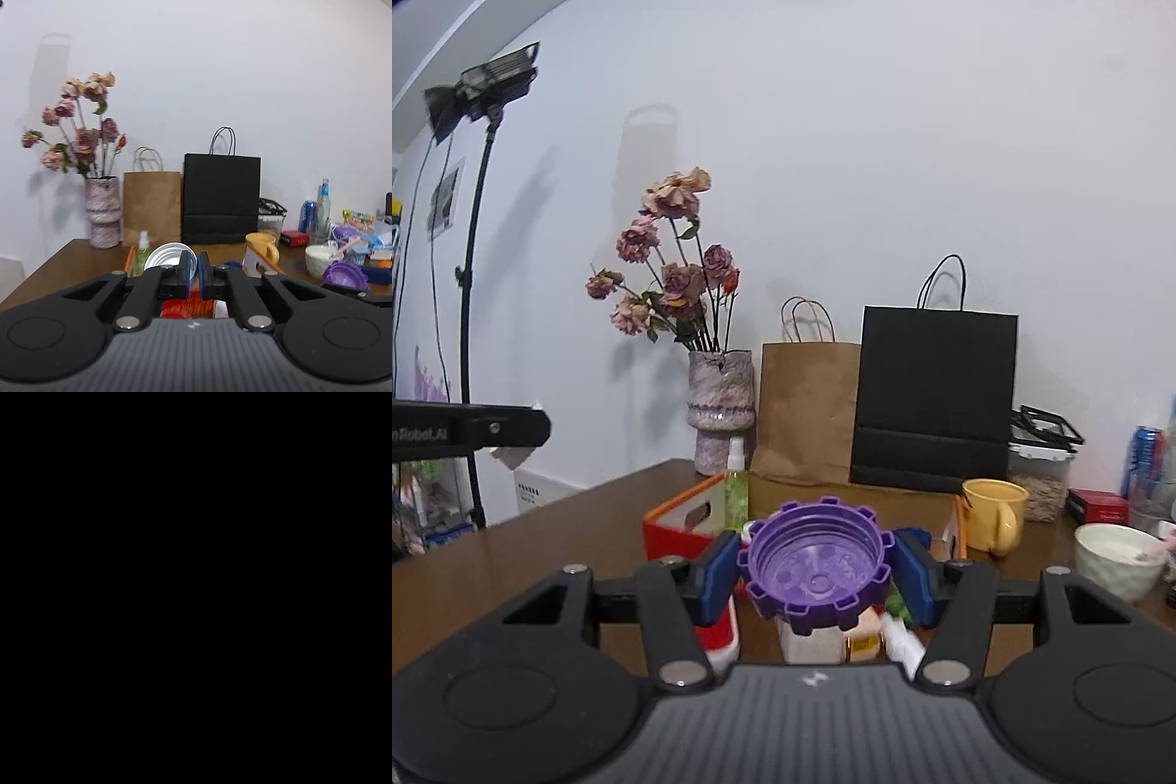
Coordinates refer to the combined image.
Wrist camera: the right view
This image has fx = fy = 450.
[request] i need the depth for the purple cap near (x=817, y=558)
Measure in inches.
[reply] 5.2 inches, roughly.
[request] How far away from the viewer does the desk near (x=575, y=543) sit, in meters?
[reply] It's roughly 0.529 meters from the lens.
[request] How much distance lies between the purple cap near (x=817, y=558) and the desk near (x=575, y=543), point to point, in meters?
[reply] Just about 0.514 meters.
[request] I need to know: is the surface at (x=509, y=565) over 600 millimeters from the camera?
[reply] no
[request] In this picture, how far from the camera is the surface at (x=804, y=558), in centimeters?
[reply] Depth: 13.2 centimeters.
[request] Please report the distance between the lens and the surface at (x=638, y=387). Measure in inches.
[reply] Depth: 42.3 inches.
